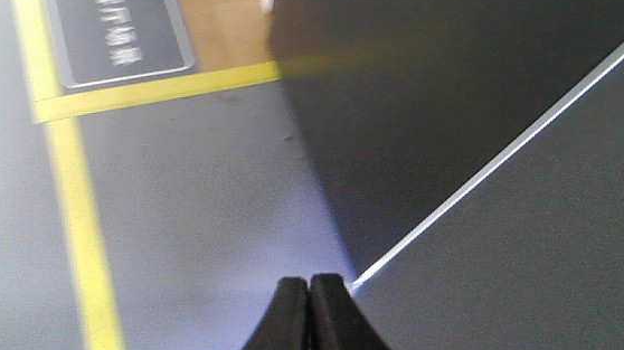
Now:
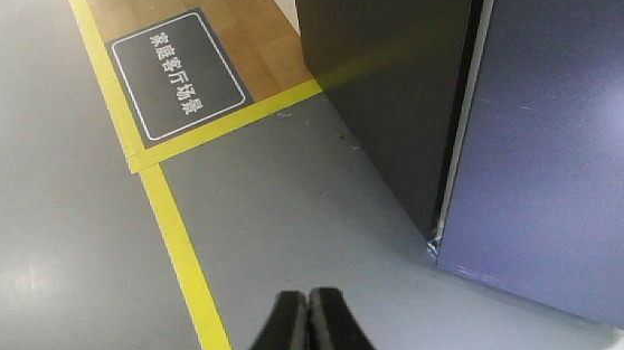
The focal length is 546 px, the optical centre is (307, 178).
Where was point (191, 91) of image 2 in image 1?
[132, 35]
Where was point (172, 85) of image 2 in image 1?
[104, 23]
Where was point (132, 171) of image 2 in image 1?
[39, 120]
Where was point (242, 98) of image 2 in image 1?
[186, 63]
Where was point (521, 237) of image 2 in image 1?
hidden
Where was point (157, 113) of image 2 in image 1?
[82, 53]
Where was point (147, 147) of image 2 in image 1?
[62, 93]
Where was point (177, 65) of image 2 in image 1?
out of view
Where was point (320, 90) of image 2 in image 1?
[278, 76]
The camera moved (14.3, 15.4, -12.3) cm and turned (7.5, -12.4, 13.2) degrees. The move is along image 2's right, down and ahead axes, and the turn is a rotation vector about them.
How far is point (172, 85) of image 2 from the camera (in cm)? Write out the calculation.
Same point in image 1: (104, 23)
Lens distortion: small
With the camera's turn undone = (104, 23) rotated by (-7.5, 12.4, -13.2) degrees = (213, 137)
Shift in y = 137 - 85 = 52 px
Pixels from centre = 137 - 178 = -41 px
Depth = (focal length · move down - pixels from centre · move ahead) / shift = (546 · 15.4 - (-41) · (-12.3)) / 52 = (8408.4 - 504.3) / 52 = 7904.1 / 52 = 152.0 cm
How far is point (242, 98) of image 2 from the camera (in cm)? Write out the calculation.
Same point in image 1: (186, 63)
Lens distortion: small
With the camera's turn undone = (186, 63) rotated by (-7.5, 12.4, -13.2) degrees = (292, 154)
Shift in y = 154 - 98 = 56 px
Pixels from centre = 154 - 178 = -24 px
Depth = (focal length · move down - pixels from centre · move ahead) / shift = (546 · 15.4 - (-24) · (-12.3)) / 56 = (8408.4 - 295.2) / 56 = 8113.2 / 56 = 144.9 cm
